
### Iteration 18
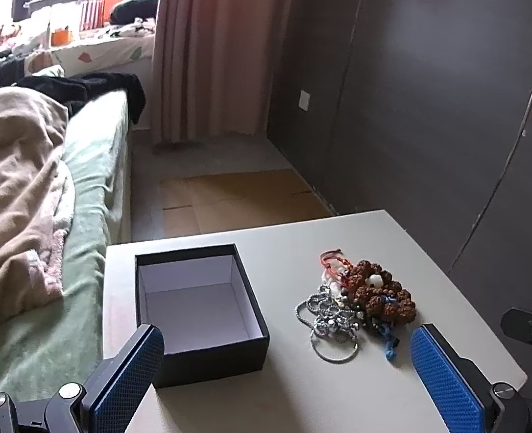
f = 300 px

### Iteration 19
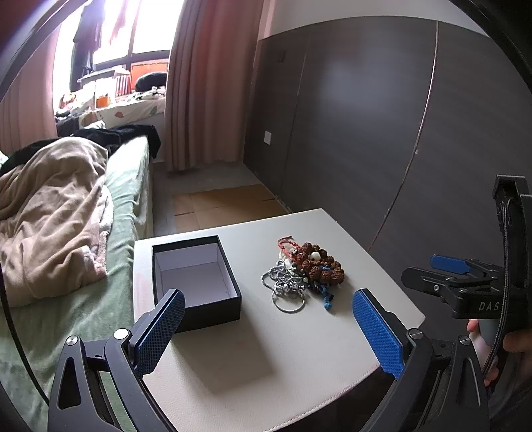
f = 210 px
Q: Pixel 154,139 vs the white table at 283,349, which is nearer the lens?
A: the white table at 283,349
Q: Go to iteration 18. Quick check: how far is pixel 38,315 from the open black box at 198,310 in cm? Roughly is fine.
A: approx. 19 cm
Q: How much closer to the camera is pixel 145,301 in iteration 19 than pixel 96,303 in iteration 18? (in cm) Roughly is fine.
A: 6 cm
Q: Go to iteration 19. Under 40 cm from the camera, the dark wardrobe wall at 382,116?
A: no
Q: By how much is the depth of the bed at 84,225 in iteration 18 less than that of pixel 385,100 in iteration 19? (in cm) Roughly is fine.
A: 14 cm
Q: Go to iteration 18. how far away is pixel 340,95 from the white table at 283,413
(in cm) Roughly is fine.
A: approx. 114 cm
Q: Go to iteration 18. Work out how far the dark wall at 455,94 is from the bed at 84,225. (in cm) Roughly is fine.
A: approx. 87 cm
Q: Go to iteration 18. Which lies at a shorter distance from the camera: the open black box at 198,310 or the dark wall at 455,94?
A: the open black box
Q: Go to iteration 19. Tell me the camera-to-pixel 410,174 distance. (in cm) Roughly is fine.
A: approx. 55 cm
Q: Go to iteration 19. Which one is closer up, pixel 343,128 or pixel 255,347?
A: pixel 255,347
